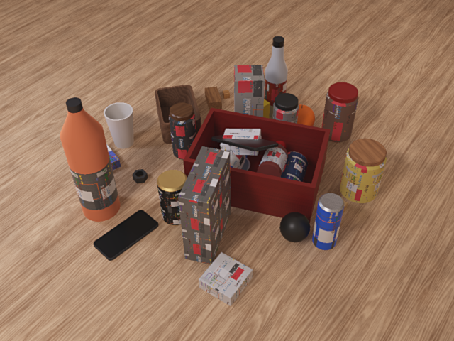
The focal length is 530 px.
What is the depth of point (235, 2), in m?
1.968
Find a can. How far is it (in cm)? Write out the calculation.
Pixel: (328, 221)
Edges: (316, 219), (339, 224)
Apparent size = √((339 − 316)² + (224 − 219)²) = 24 px
Physical size ≈ 4.9 cm
Distance = focal length × physical size / apparent size = 530 × 4.9 / 24 = 108.2 cm
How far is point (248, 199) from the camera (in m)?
1.217
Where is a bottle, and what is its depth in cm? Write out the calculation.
Pixel: (89, 163)
Edges: (68, 164), (108, 154)
Apparent size = √((108 − 68)² + (164 − 154)²) = 41 px
Physical size ≈ 8.4 cm
Distance = focal length × physical size / apparent size = 530 × 8.4 / 41 = 108.6 cm
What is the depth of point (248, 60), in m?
1.691
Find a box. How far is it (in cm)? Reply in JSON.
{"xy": [206, 204], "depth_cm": 99.9}
